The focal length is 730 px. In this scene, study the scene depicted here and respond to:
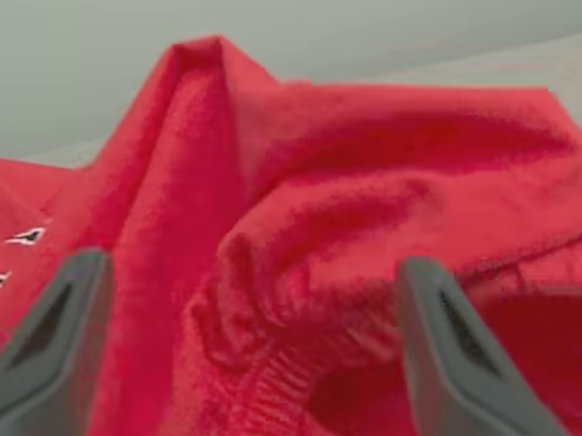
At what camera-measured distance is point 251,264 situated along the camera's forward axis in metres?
0.133

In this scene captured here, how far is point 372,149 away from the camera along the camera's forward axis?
13.7cm

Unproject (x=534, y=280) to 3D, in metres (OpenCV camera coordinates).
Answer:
(0.041, 0.011, 0.125)

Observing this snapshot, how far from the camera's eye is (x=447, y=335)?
8.9 cm

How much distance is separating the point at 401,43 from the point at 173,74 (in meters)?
0.740

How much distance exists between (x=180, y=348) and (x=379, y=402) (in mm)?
40

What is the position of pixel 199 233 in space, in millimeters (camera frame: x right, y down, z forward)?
(-19, 3, 148)

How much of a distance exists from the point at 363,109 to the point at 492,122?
24mm

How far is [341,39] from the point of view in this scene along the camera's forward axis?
80.2 cm

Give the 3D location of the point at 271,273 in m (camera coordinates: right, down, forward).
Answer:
(-0.004, 0.010, 0.131)

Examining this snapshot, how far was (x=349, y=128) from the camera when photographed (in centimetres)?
13.6

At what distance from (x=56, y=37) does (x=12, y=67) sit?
4.6cm

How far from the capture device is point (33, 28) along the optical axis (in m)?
0.604

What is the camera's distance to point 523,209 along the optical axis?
13.1 cm

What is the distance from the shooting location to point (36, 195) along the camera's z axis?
224 millimetres

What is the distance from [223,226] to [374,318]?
42 millimetres

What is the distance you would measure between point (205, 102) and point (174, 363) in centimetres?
5.5

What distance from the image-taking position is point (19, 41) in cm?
60.3
